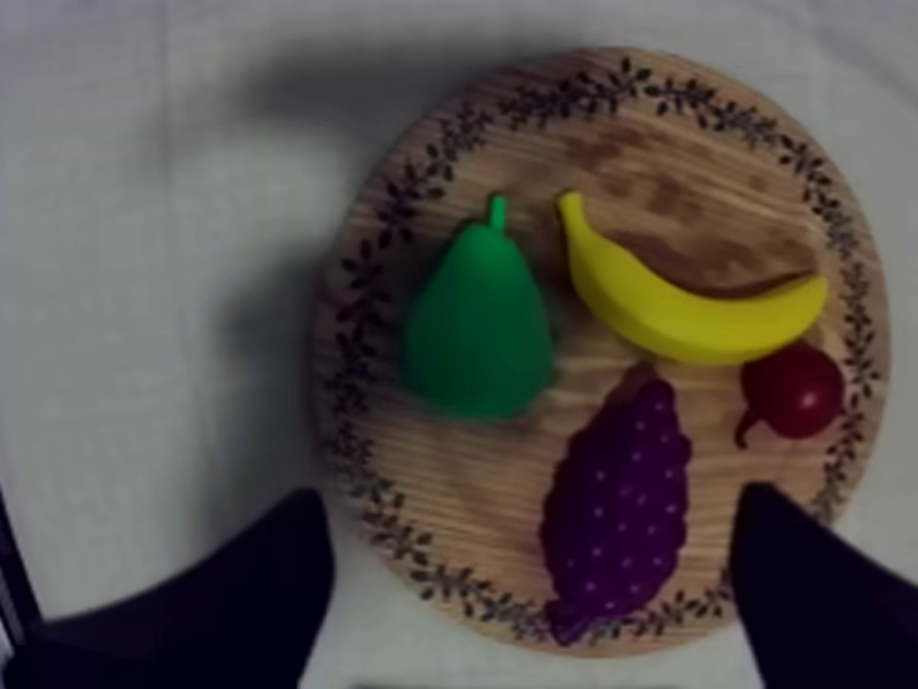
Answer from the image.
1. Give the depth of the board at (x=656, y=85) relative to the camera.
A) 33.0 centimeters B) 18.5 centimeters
A) 33.0 centimeters
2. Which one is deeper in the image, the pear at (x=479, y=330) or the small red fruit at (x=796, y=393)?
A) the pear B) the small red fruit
B) the small red fruit
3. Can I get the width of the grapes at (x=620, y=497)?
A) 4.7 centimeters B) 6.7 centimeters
B) 6.7 centimeters
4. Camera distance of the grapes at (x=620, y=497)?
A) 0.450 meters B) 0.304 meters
B) 0.304 meters
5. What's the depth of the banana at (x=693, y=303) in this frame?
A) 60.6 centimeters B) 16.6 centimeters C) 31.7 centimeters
C) 31.7 centimeters
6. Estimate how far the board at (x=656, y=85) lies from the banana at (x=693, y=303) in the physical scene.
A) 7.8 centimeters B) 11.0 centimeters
B) 11.0 centimeters
